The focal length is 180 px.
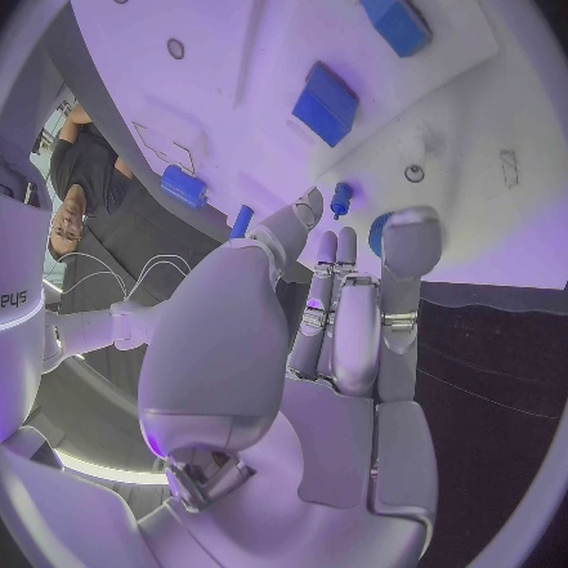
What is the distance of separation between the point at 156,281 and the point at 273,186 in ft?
4.17

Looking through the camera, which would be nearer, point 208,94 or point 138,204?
point 208,94

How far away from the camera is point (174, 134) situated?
0.11 m

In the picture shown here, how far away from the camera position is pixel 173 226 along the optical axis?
3.557 ft

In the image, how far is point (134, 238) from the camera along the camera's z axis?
1.01m

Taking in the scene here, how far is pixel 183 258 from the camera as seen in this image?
1.08 m

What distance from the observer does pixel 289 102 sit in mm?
69

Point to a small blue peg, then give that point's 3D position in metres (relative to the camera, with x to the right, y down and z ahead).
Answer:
(339, 198), at (0.038, -0.046, 0.109)

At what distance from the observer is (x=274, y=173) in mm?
132

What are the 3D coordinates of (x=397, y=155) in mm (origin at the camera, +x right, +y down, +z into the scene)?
(60, -54, 70)

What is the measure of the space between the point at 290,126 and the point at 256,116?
0.02 m

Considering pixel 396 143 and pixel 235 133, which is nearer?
pixel 396 143

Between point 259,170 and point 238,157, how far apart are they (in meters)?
0.02

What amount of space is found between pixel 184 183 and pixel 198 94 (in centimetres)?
13.6

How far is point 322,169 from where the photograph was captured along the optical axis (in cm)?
10.3

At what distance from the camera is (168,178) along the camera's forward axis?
0.18 meters

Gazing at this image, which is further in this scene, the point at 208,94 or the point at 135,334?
the point at 135,334

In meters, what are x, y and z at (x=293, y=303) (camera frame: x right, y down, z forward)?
(0.070, 0.119, 1.332)
